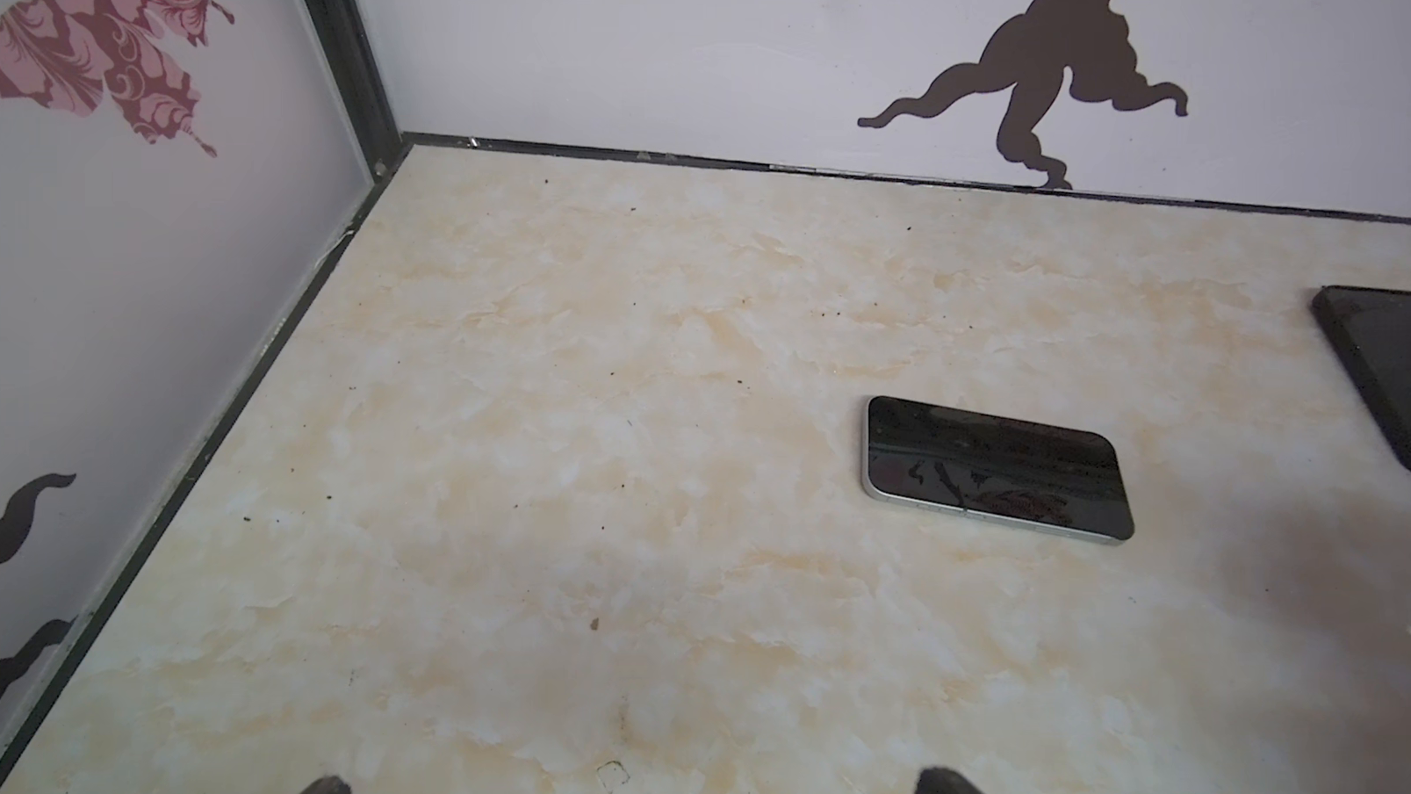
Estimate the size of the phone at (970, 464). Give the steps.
Actual size ≈ 14.7 cm
Endpoints: (865, 445), (1125, 492)
Size in pixels = √((1125 − 865)² + (492 − 445)²) = 264 px
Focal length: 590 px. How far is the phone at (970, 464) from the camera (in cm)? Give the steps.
Depth = focal length × actual size / size in pixels = 590 × 14.7 / 264 = 32.9 cm
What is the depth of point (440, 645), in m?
0.310
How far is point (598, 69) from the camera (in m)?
0.523
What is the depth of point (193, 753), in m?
0.285
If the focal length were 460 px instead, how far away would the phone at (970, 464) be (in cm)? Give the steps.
Depth = focal length × actual size / size in pixels = 460 × 14.7 / 264 = 25.6 cm
